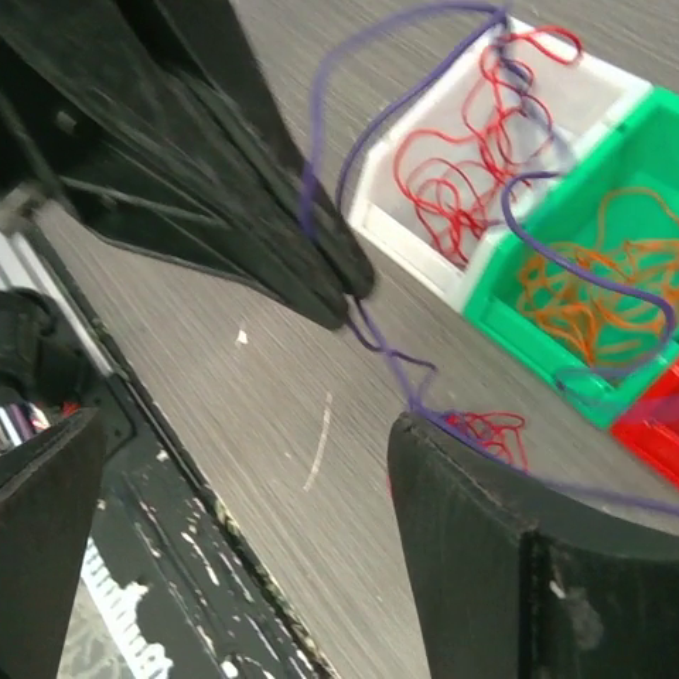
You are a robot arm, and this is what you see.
the white bin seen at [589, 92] forward offset from the gripper tips along the gripper's pointing direction:
12.4 inches
the white bin left/right of gripper:
right
